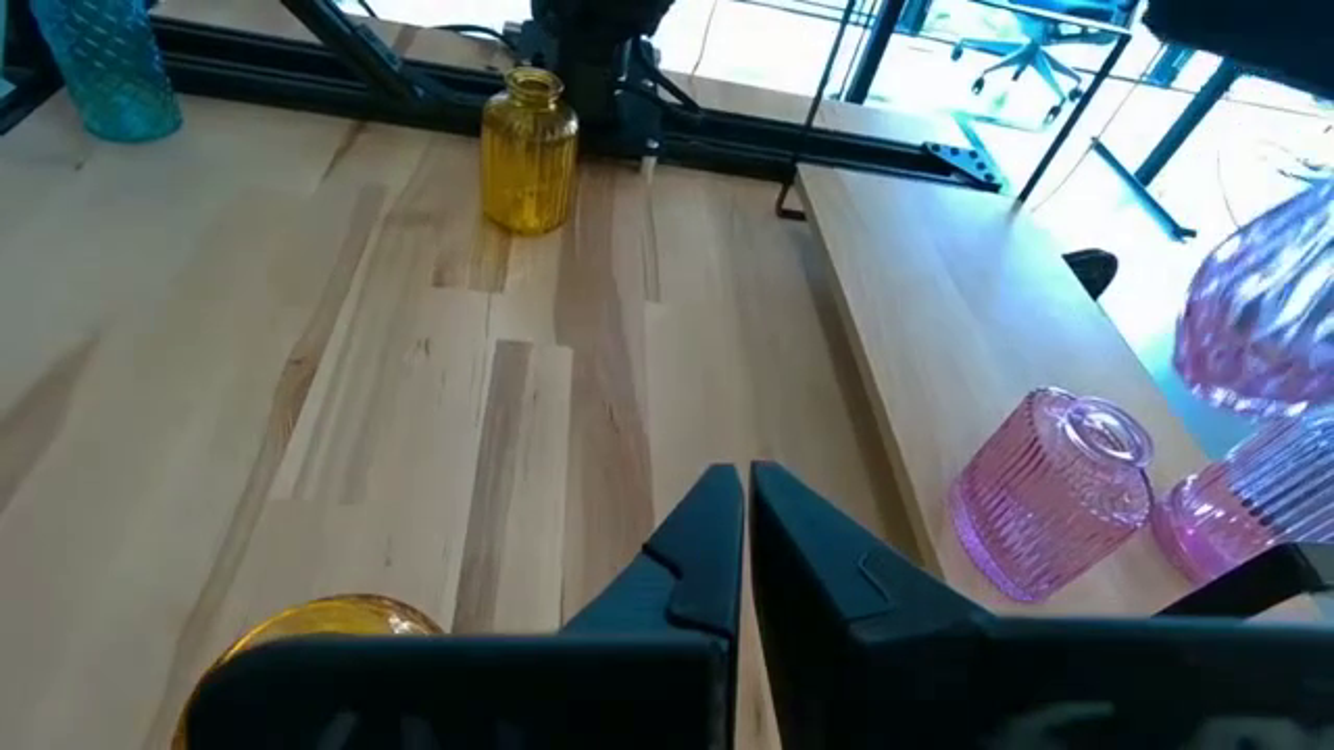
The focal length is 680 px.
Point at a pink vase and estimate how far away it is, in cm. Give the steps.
Position in the image: (1049, 490)
Edge pixels: (979, 565), (1128, 416)
Size in pixels = √((1128 − 979)² + (565 − 416)²) = 211 px
Physical size ≈ 8.6 cm
Distance = focal length × physical size ÷ size in pixels = 680 × 8.6 ÷ 211 = 27.7 cm
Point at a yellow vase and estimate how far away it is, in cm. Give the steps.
Position in the image: (530, 121)
Edge pixels: (523, 232), (534, 69)
Size in pixels = √((534 − 523)² + (232 − 69)²) = 163 px
Physical size ≈ 10.2 cm
Distance = focal length × physical size ÷ size in pixels = 680 × 10.2 ÷ 163 = 42.6 cm
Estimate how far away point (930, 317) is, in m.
0.421
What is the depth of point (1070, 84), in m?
3.265
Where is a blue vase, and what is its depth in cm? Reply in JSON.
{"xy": [94, 30], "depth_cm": 40.1}
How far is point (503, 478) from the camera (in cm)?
33.2
